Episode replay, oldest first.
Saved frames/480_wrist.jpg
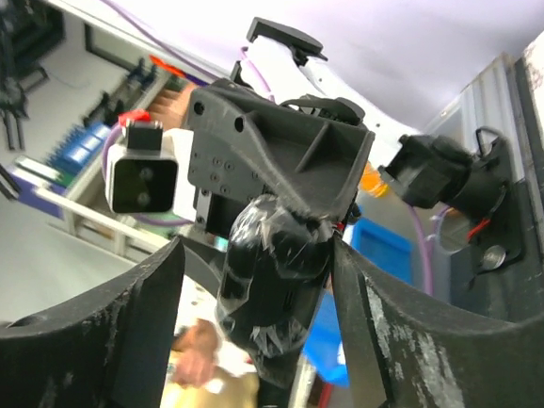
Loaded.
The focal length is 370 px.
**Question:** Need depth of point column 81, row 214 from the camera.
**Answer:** 83.4 in

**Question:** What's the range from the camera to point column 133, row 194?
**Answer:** 9.4 in

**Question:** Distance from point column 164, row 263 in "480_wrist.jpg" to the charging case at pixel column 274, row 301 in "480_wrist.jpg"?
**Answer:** 1.8 in

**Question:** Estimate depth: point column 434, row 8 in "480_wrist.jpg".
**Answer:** 22.8 in

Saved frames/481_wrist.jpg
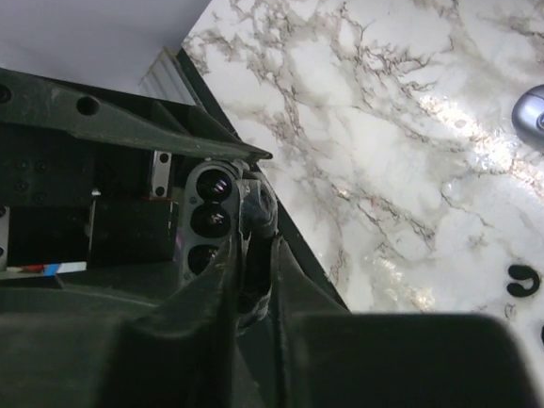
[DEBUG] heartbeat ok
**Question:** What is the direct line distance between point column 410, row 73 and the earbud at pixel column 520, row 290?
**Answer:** 9.2 in

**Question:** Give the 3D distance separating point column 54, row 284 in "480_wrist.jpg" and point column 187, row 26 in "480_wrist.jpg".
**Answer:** 83.8 in

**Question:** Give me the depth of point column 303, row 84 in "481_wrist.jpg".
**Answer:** 18.7 in

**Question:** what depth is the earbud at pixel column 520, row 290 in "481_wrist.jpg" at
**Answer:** 11.7 in

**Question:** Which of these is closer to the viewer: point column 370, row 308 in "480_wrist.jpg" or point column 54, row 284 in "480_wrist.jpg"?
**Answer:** point column 370, row 308 in "480_wrist.jpg"

